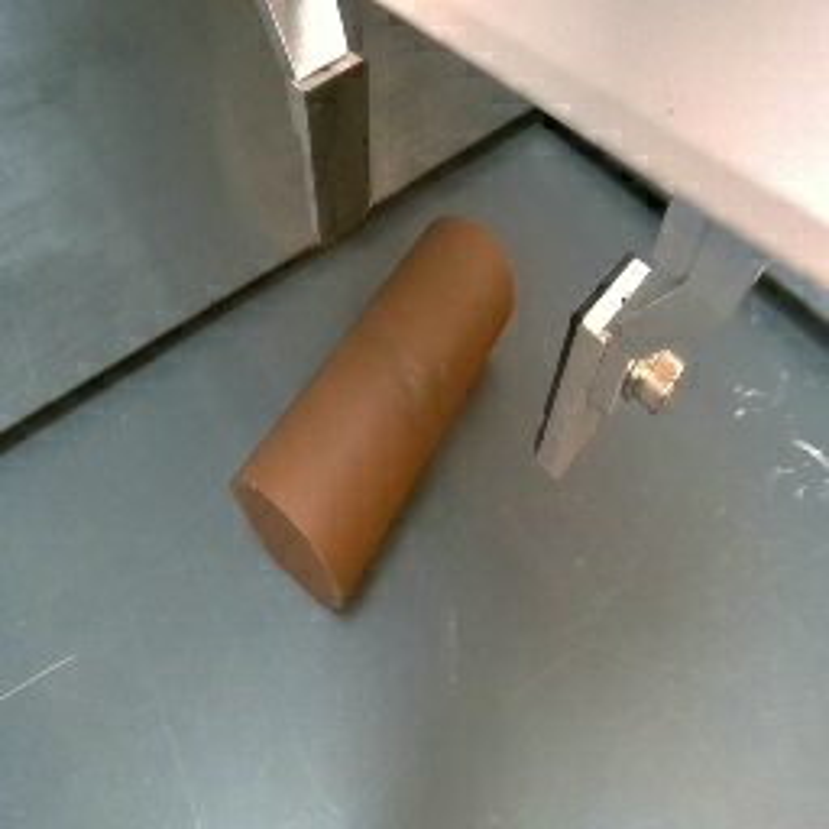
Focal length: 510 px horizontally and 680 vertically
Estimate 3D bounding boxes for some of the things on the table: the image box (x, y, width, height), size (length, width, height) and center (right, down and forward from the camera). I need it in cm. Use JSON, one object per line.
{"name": "brown cylinder", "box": [233, 217, 279, 392], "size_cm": [10.0, 3.5, 3.9], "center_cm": [-0.5, -0.2, 16.3]}

